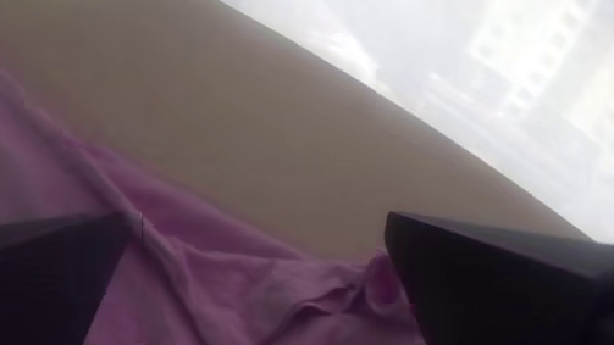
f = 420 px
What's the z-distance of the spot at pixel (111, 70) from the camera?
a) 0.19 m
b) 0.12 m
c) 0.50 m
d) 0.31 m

d

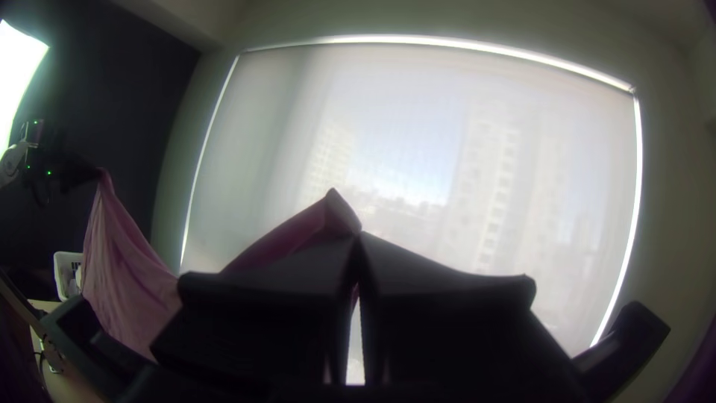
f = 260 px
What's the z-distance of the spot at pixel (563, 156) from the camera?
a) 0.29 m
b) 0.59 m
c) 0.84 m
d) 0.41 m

b

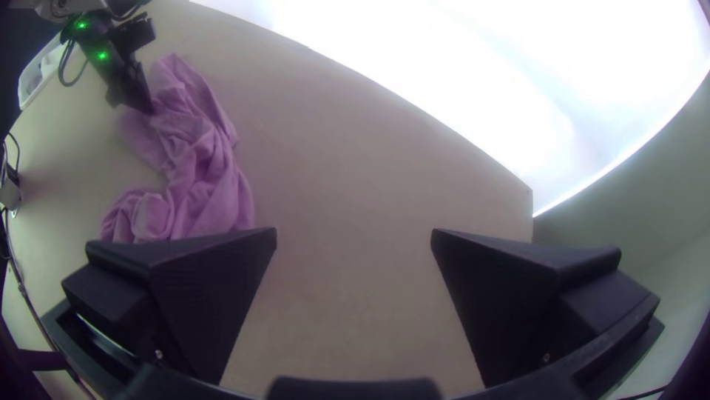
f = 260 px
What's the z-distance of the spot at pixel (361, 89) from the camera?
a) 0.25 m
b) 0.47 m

b

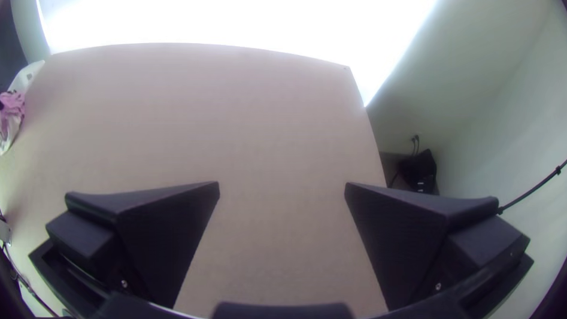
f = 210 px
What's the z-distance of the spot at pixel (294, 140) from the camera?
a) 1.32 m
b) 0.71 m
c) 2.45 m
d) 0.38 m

d

